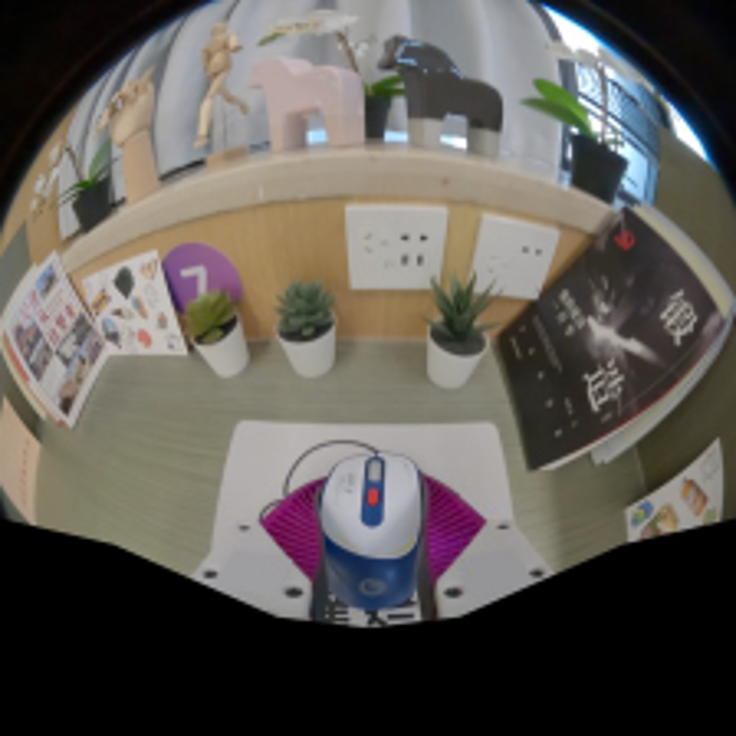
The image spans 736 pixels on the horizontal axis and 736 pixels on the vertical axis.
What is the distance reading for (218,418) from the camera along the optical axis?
10.72 inches

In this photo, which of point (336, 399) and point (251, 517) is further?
point (336, 399)

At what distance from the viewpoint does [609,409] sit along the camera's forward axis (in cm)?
16.8

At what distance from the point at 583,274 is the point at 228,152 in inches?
19.10

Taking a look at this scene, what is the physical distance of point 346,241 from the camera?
0.811ft

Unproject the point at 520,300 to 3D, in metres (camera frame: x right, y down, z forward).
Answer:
(0.171, -0.075, 0.285)

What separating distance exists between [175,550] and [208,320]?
0.768 feet

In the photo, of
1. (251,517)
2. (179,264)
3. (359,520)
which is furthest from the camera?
(179,264)

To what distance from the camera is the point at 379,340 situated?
1.121ft

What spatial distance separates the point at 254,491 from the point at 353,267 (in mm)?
225

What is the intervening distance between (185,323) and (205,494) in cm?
22.2

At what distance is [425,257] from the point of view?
25.2cm

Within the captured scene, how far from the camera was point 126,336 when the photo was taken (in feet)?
1.03

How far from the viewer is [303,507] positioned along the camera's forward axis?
0.11 meters

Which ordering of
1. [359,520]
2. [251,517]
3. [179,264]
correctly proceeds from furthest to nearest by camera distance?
[179,264] → [251,517] → [359,520]

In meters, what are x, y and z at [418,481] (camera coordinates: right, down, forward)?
(0.024, 0.054, 0.127)

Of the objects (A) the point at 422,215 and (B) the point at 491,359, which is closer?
(A) the point at 422,215

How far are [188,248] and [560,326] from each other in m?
0.39

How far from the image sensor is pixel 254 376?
31.0cm

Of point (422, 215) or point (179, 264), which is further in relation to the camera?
point (179, 264)

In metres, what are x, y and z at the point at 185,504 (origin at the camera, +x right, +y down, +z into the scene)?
(-0.175, 0.131, 0.209)

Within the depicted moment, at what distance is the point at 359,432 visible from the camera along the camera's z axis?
265mm

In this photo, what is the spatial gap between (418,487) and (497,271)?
0.23 metres
